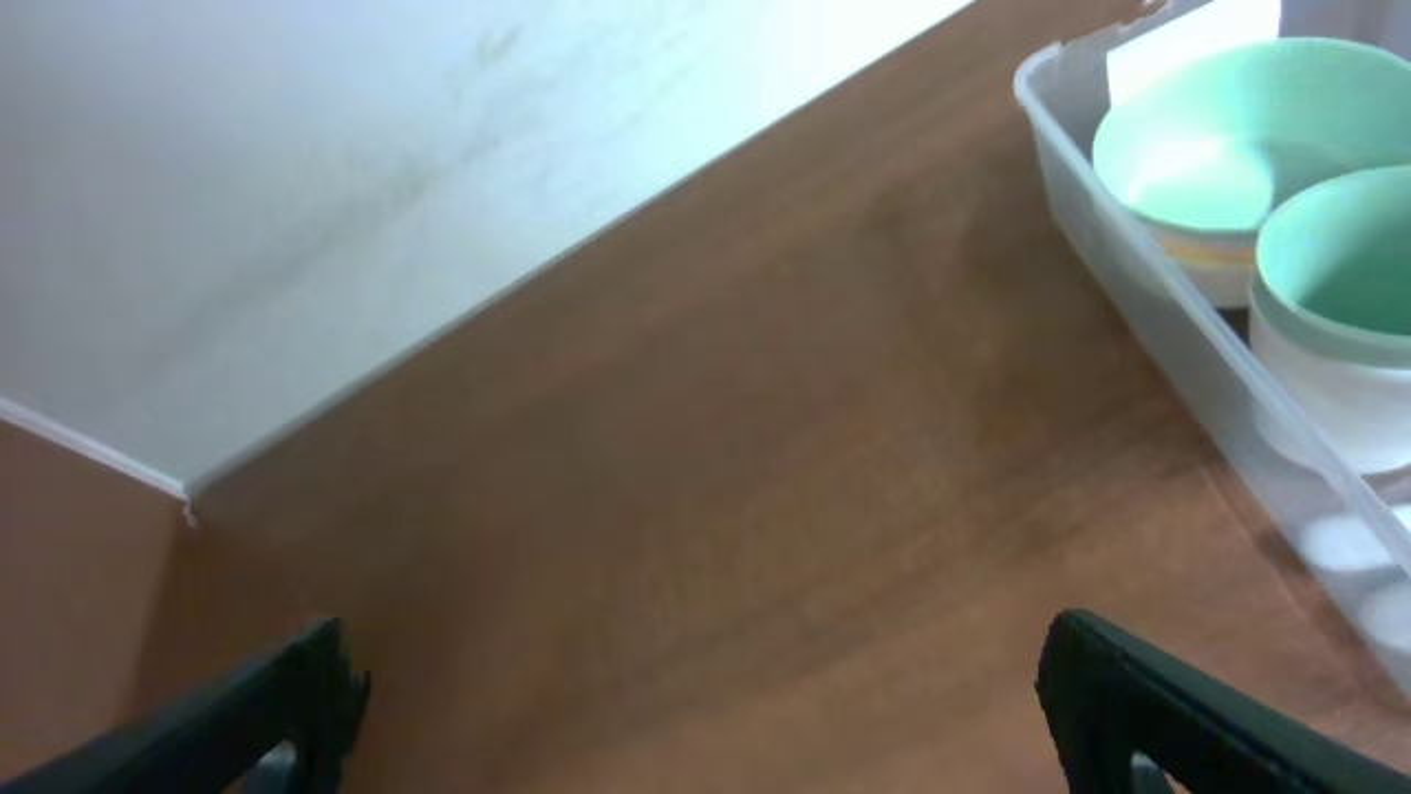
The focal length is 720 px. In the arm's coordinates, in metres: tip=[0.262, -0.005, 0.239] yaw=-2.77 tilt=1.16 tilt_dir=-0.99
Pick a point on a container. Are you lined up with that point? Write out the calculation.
Container: pixel (1105, 69)
Going straight down, the gripper lands: below the picture
Gap right in the picture ≈ 0.141 m
Gap up in the picture ≈ 0.316 m
Picture right, in the arm's axes = (cos(yaw), sin(yaw)) = (cos(-2.77), sin(-2.77)) = (-0.932, -0.363)
Picture up, in the arm's axes = (-sin(yaw), cos(yaw)) = (0.363, -0.932)
Move = gap right × picture right + gap up × picture up = 0.141 × (-0.932, -0.363) + 0.316 × (0.363, -0.932) = (-0.017, -0.346) m
New position = tip + move = (0.262, -0.005) + (-0.017, -0.346) = (0.245, -0.351) m
Distance to move = √((-0.017)² + (-0.346)²) = 0.346 m
Lined up (within 0.02 m)? 0.346 ≥ 0.02, so no
